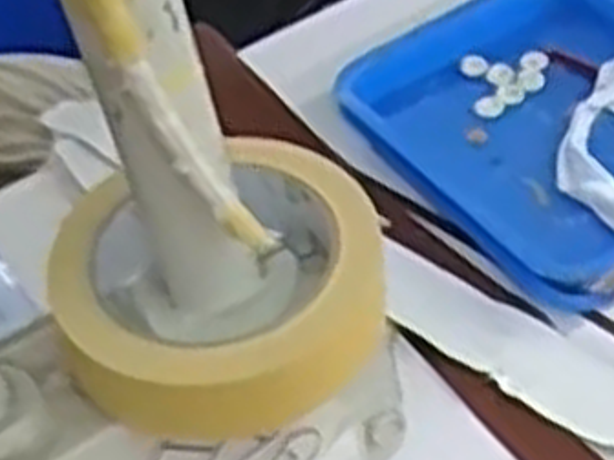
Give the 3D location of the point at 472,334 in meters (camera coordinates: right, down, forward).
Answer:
(0.098, 0.062, 0.851)

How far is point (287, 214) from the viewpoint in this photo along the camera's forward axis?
0.504m

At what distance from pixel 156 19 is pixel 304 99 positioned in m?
0.645

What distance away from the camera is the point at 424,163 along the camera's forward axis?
37.71 inches

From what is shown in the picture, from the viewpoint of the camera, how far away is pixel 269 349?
45.1 centimetres

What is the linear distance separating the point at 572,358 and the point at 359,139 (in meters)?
0.242

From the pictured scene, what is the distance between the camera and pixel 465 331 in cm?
85.3

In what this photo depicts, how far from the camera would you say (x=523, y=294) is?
0.870 metres

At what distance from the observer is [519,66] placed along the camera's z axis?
39.33 inches

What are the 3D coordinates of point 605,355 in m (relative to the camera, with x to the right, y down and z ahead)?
(0.175, 0.073, 0.830)

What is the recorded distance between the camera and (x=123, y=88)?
0.410 metres

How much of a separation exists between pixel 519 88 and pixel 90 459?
0.585 metres

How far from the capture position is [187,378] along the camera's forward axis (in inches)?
17.51

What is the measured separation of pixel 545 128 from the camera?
950mm

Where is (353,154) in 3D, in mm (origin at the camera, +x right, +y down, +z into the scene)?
(32, -51, 985)

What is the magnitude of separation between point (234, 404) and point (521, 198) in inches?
19.07
